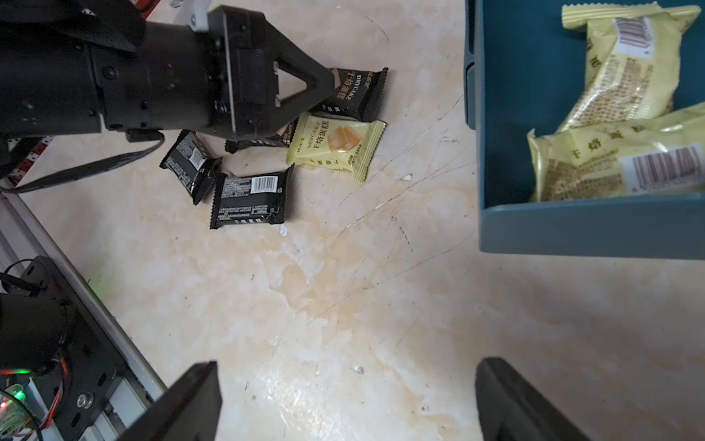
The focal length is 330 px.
extra camera distance the spot at x=157, y=350 compared to the spot at x=87, y=11:
151 mm
estimated depth of the spot at x=387, y=224:
270 mm
depth at the spot at x=580, y=35:
173 mm
the spot at x=245, y=128 depth from viewpoint:
199 mm
camera proximity the spot at x=696, y=142 vs the spot at x=688, y=301:
the spot at x=696, y=142
the spot at x=387, y=224 distance from the spot at x=157, y=350:
232 mm
